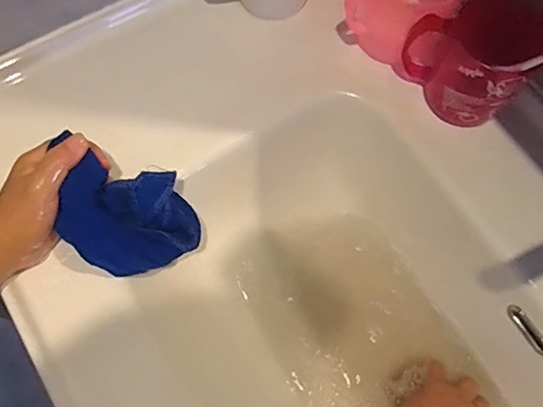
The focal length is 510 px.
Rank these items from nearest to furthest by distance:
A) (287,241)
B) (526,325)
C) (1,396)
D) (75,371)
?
(75,371) < (526,325) < (287,241) < (1,396)

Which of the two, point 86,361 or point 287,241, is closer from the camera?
point 86,361

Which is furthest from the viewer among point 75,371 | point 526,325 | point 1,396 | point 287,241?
point 1,396

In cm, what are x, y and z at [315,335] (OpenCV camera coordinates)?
(4.8, 14.6, 55.9)

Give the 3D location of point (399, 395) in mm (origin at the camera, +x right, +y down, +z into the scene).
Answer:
(135, 203, 534)

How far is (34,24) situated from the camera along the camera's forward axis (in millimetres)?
489

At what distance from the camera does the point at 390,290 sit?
1.984 ft

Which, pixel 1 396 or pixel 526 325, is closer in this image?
pixel 526 325

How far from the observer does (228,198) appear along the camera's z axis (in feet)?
1.785

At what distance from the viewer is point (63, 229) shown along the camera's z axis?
407mm

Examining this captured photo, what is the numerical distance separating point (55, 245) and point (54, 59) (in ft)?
0.652

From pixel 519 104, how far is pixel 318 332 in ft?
1.040

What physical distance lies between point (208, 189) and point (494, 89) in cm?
28.2

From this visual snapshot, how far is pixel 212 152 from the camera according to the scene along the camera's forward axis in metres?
0.508

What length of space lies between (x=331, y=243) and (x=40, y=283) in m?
0.322

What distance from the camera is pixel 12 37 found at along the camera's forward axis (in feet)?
1.600

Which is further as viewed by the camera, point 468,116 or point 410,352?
point 410,352

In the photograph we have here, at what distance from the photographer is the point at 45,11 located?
0.485 metres

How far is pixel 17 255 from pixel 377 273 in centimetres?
39.4

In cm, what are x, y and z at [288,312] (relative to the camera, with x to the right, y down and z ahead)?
(1.9, 12.1, 56.1)

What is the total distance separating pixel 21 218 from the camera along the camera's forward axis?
38.7 cm

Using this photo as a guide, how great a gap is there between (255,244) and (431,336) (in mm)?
227

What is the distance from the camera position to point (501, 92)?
0.435 m
